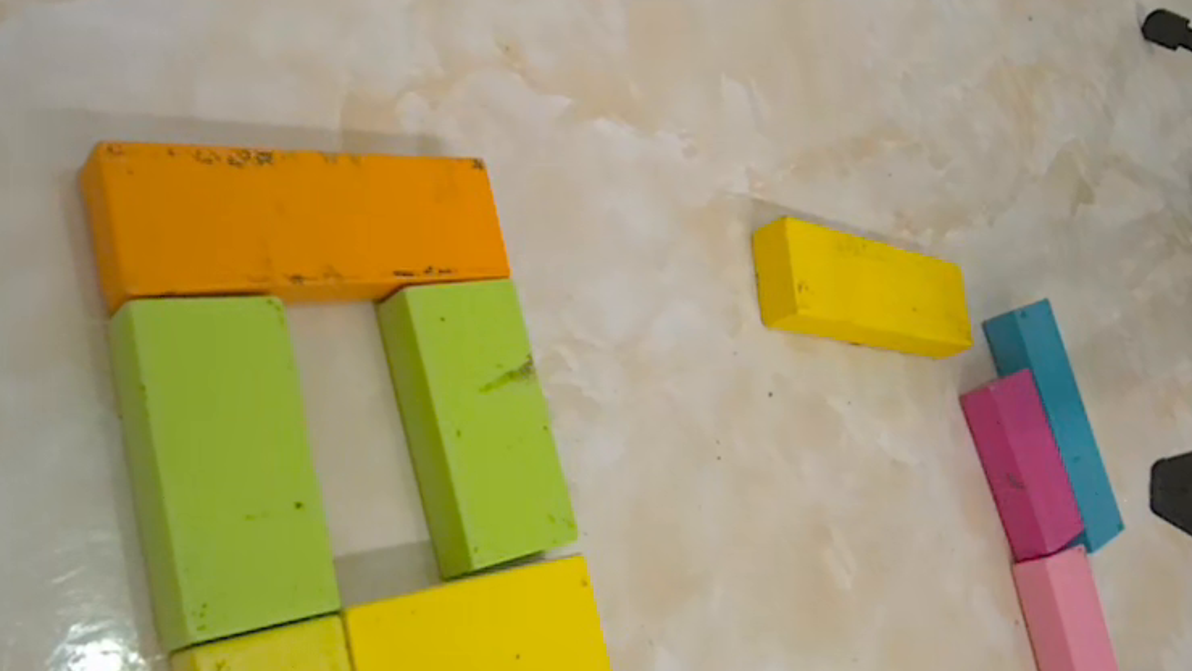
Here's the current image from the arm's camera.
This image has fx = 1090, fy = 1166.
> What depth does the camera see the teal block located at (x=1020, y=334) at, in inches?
approximately 15.9 inches
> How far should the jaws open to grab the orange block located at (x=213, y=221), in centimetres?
approximately 3.0 centimetres
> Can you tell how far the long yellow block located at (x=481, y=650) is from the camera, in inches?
approximately 8.9 inches
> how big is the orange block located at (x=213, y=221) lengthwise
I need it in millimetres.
approximately 85 millimetres
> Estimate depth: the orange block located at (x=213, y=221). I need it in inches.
approximately 8.3 inches
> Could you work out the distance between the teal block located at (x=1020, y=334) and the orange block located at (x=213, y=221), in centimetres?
approximately 29.2 centimetres
